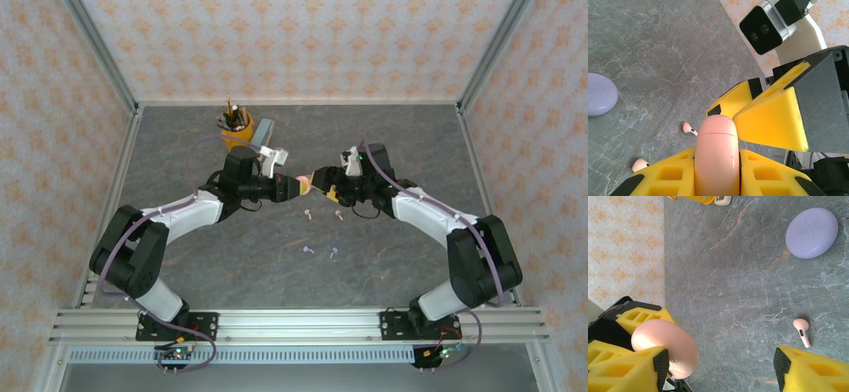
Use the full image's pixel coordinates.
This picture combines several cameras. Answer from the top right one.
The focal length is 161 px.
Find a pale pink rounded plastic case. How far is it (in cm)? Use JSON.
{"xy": [716, 143], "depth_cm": 6.8}
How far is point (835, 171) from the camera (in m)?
0.35
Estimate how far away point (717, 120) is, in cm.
7.7
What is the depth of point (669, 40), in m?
0.32
